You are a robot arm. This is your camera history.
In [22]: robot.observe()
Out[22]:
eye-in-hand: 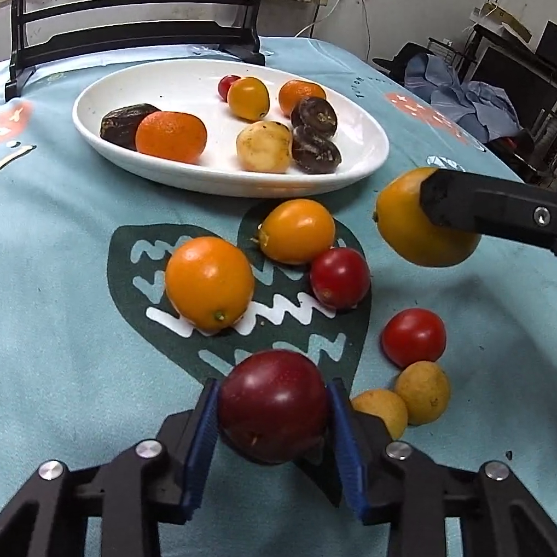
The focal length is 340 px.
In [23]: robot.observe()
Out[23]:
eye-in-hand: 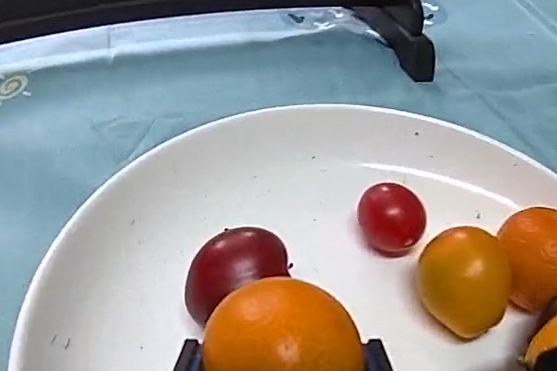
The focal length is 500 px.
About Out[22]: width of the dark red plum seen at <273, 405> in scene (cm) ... 3.7
